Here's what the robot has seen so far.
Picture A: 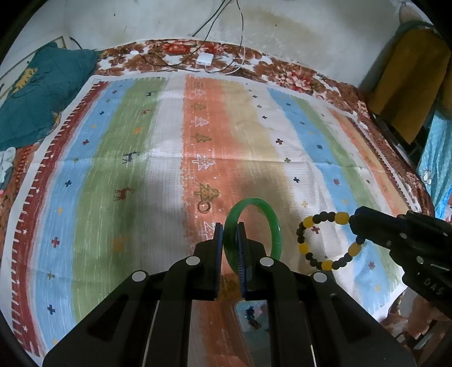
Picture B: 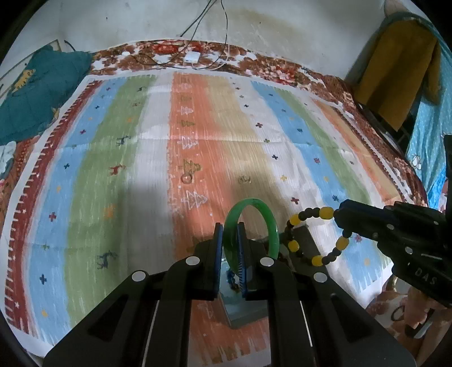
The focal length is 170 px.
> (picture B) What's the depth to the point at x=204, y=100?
Close to 18.4 in.
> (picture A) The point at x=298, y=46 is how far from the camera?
Roughly 28.3 in from the viewpoint.
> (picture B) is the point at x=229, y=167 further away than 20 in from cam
no
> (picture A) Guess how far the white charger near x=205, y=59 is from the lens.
Close to 24.8 in.
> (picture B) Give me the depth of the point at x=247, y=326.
I'd say 6.9 in.
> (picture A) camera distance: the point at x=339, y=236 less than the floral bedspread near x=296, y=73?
yes
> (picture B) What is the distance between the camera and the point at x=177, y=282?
It's 2.5 in away.
